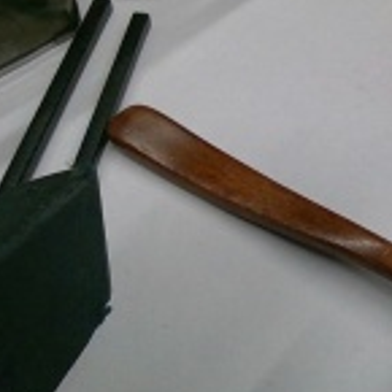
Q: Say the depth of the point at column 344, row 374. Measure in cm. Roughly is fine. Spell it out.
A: thirteen centimetres
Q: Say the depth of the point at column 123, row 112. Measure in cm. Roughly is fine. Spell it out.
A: eighteen centimetres
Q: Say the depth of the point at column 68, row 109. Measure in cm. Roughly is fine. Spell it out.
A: twenty centimetres
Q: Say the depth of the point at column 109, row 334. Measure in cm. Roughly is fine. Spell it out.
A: fifteen centimetres
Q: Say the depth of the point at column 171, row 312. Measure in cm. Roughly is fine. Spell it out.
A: fifteen centimetres
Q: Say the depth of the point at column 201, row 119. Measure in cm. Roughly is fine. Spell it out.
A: nineteen centimetres
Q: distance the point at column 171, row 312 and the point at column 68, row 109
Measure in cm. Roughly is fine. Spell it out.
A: eight centimetres
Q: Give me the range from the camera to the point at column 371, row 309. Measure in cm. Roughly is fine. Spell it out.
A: fourteen centimetres
